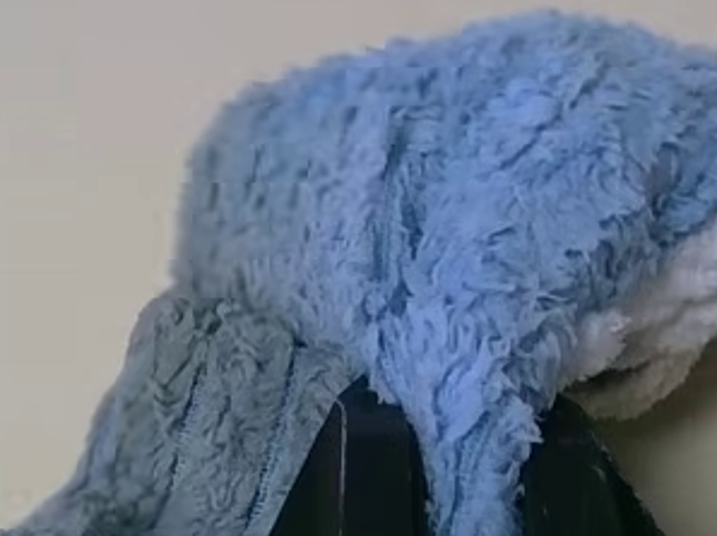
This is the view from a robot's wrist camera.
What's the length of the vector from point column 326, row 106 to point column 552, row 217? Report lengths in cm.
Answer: 3.5 cm
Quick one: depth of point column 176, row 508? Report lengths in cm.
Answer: 11.4 cm
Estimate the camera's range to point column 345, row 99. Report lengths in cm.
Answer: 12.5 cm
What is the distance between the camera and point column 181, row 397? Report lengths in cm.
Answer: 12.0 cm
